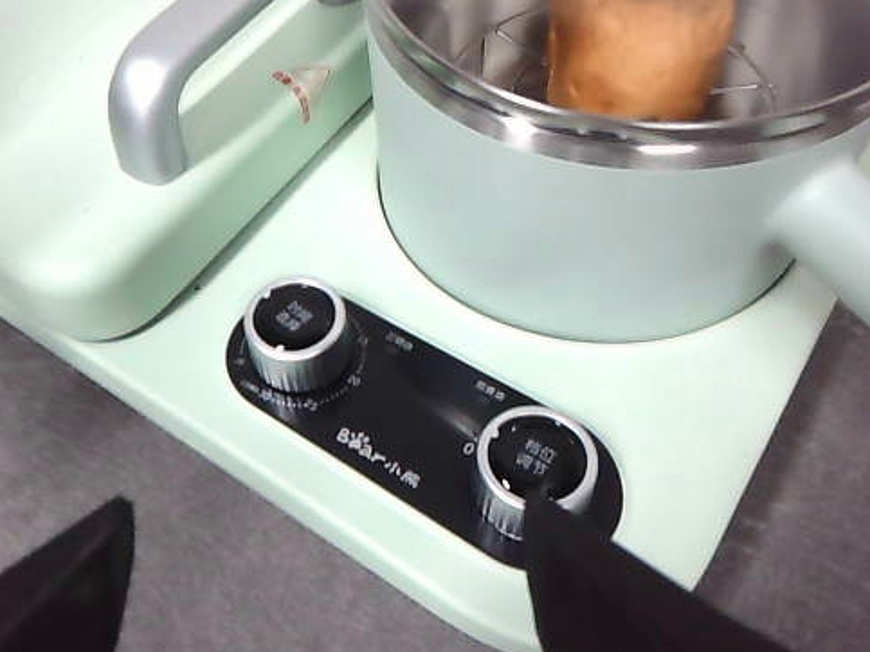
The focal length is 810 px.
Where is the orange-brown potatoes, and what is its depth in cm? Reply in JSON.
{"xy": [634, 15], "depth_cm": 23.4}
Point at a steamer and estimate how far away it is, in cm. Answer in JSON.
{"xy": [580, 242], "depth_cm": 22.6}
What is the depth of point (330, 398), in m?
0.260
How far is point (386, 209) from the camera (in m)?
0.296
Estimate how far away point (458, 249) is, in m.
0.257
